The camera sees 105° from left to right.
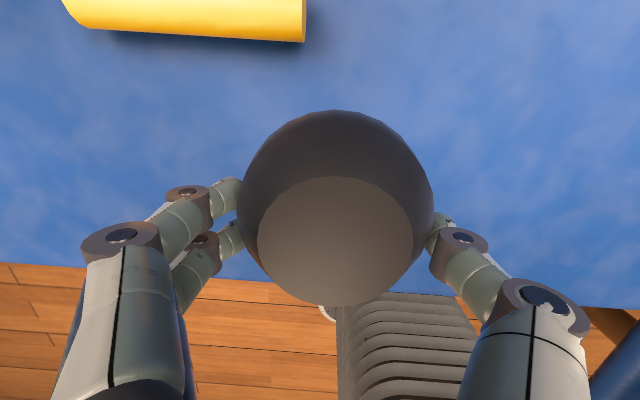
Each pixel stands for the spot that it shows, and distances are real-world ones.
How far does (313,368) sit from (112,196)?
1.694 meters

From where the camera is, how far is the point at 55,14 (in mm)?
219

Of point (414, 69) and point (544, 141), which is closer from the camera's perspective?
point (414, 69)

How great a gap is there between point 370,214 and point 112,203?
337 millimetres

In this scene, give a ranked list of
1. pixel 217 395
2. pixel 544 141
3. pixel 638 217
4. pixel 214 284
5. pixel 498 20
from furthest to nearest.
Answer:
pixel 217 395 → pixel 214 284 → pixel 638 217 → pixel 544 141 → pixel 498 20

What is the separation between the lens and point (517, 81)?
226 millimetres

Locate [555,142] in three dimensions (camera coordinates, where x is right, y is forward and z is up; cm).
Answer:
(23.5, 24.7, 5.7)

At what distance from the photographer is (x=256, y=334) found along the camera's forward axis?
1471 millimetres

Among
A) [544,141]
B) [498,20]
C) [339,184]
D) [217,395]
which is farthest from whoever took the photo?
[217,395]

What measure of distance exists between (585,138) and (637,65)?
2.59 inches

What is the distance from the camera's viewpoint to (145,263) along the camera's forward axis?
0.199ft

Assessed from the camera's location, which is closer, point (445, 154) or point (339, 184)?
point (339, 184)

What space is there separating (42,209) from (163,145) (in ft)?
0.624

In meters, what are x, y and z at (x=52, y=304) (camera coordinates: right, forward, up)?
(-1.550, 1.434, -0.605)

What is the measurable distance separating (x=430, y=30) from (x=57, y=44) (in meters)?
0.338

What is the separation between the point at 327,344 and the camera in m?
1.482

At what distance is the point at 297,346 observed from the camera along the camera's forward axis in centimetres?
150.0

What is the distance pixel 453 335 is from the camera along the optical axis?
53.7cm

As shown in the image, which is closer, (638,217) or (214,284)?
(638,217)

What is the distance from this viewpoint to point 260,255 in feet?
0.322

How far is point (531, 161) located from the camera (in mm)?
256

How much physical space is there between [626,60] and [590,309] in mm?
1306

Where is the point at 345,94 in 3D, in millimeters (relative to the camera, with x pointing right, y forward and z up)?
(24, 237, 101)
